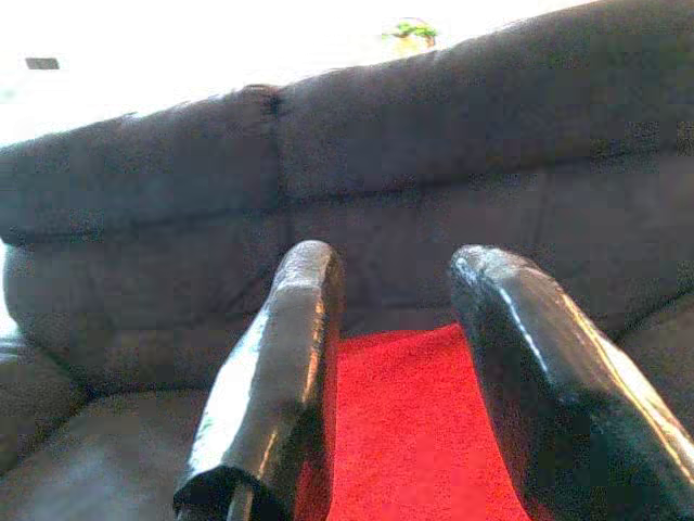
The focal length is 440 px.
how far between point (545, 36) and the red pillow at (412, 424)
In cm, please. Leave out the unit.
49.7
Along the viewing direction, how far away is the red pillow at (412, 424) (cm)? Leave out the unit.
44.7
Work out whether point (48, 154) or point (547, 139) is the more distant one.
point (48, 154)
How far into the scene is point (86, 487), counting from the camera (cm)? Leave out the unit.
57.5
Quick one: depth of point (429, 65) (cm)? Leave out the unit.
59.4
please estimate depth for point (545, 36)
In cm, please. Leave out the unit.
54.7
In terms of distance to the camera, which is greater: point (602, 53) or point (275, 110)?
point (275, 110)
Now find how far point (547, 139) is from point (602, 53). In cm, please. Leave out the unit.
11.5
